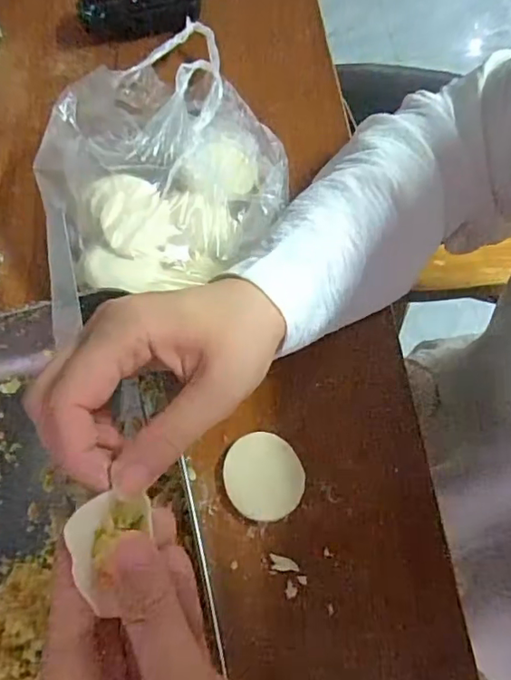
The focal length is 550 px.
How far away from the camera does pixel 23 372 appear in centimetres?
36.2

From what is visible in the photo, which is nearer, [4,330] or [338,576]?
[338,576]

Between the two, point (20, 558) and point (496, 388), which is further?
point (496, 388)

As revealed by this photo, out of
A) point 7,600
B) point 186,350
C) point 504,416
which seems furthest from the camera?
point 504,416

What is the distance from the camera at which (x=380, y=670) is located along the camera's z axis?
0.279 metres

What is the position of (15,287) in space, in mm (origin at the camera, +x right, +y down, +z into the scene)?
(-174, -38, 405)

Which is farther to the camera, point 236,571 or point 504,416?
point 504,416

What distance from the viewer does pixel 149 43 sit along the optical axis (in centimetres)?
51.1

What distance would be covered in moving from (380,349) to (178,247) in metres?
0.147

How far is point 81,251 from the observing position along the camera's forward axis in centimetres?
35.7

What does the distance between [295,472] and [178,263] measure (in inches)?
5.93

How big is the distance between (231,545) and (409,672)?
108mm

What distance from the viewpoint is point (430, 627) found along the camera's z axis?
0.288m

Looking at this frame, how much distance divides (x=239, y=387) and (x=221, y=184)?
18.5 centimetres

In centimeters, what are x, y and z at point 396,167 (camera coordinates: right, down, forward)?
(8.8, -10.7, 33.8)

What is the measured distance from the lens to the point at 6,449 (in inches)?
13.48

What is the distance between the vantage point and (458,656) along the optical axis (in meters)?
0.281

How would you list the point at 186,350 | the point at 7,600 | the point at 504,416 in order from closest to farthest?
the point at 186,350 < the point at 7,600 < the point at 504,416

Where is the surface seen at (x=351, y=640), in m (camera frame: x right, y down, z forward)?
(0.049, 0.154, 0.287)

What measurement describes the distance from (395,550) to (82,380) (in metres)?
0.195

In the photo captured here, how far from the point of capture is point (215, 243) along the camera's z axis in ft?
1.209

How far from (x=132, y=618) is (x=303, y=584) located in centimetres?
13.0

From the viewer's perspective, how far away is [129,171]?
0.380 metres
